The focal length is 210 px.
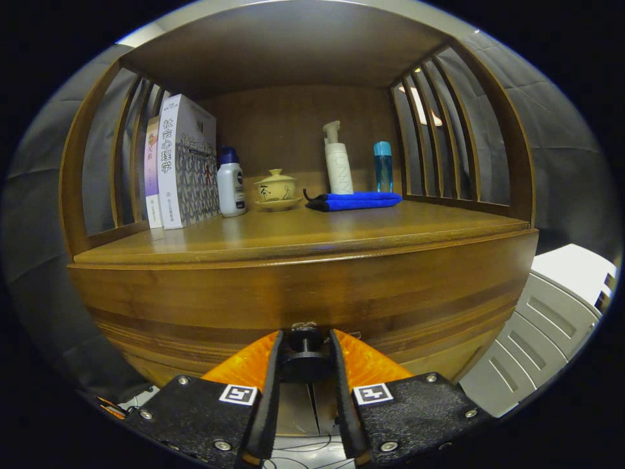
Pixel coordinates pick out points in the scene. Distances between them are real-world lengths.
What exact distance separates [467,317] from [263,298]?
0.639ft

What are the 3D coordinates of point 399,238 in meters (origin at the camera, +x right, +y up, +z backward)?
(0.061, -0.002, -0.142)

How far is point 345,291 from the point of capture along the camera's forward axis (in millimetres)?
138

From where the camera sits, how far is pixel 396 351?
0.495 ft

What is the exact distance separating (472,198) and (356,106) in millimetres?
367

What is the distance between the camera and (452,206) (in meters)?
0.294

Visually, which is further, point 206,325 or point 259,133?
point 259,133

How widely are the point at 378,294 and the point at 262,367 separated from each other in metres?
0.095

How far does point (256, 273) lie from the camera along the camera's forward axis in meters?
0.132

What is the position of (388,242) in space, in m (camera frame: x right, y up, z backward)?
(0.053, -0.006, -0.141)

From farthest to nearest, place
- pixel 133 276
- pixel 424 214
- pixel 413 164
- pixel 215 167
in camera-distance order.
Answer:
pixel 413 164
pixel 215 167
pixel 424 214
pixel 133 276

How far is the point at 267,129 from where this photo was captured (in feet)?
1.398

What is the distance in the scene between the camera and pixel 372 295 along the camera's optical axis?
0.140 meters

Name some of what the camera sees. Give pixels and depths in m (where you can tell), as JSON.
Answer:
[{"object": "black drawer knob", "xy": [306, 340], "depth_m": 0.128}, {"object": "countertop", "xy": [340, 228]}]

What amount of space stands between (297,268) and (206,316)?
3.30 inches

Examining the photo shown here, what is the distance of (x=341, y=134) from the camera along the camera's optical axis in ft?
1.447

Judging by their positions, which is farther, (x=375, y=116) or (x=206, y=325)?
(x=375, y=116)

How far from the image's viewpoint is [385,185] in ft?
1.272
